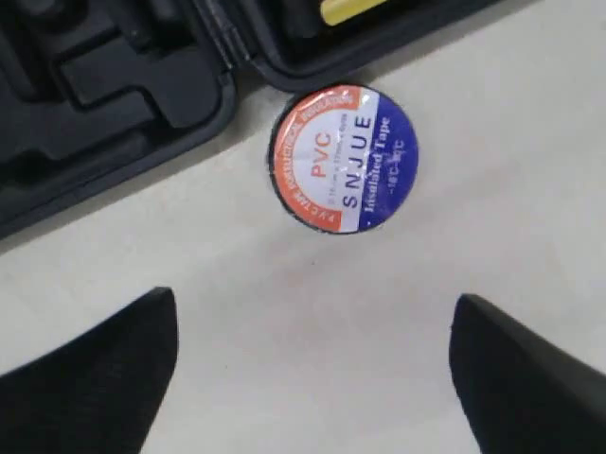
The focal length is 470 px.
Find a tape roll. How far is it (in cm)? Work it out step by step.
Position in the image: (343, 155)
Edges: (275, 187), (414, 132)
Apparent size = sqrt((414 - 275)^2 + (187 - 132)^2) = 149 px
Physical size ≈ 5.1 cm
Depth = focal length * physical size / apparent size = 470 * 5.1 / 149 = 16.1 cm
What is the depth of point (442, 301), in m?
0.191
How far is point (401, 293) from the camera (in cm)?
19.0
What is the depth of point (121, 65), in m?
0.163
